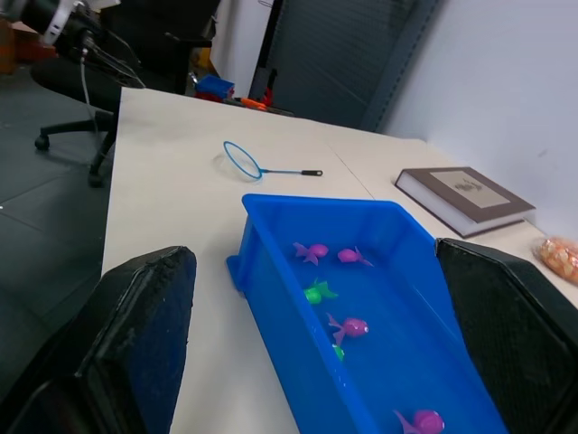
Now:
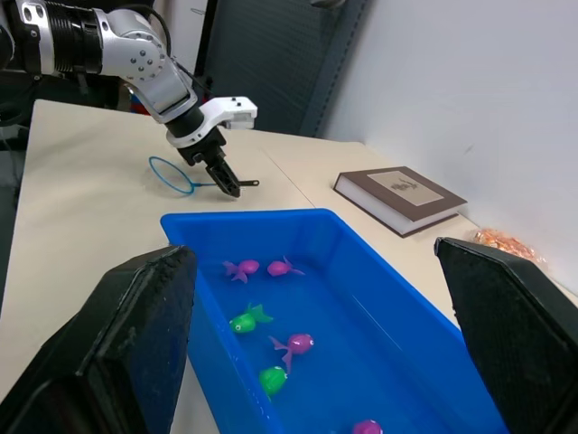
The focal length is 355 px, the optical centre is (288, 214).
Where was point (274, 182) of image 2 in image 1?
[336, 173]
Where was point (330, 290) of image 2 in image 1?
[392, 281]
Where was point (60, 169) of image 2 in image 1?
[145, 148]
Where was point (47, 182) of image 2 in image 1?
[135, 159]
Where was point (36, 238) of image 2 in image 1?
[128, 208]
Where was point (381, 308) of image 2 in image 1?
[444, 303]
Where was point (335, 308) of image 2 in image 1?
[397, 299]
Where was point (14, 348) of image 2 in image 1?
hidden
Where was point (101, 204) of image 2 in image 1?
[181, 182]
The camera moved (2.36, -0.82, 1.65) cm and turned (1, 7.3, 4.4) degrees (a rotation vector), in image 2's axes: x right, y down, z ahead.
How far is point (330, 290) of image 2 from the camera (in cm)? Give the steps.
In image 1: (392, 281)
Lens distortion: small
Without the rotation = (392, 281) rotated by (-1, -7.3, -4.4) degrees = (350, 279)
Disparity in x = 350 - 330 = 20 px
Pixels from centre = 350 - 288 = 62 px
Depth = (focal length * move right - pixels from centre * move ahead) / disparity = (355 * 2.36 - 62 * 1.65) / 20 = (837.8 - 102.3) / 20 = 735.5 / 20 = 36.8 cm
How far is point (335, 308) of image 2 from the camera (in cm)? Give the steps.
In image 1: (397, 299)
Lens distortion: small
Without the rotation = (397, 299) rotated by (-1, -7.3, -4.4) degrees = (356, 296)
Disparity in x = 356 - 335 = 21 px
Pixels from centre = 356 - 288 = 68 px
Depth = (focal length * move right - pixels from centre * move ahead) / disparity = (355 * 2.36 - 68 * 1.65) / 21 = (837.8 - 112.2) / 21 = 725.6 / 21 = 34.6 cm
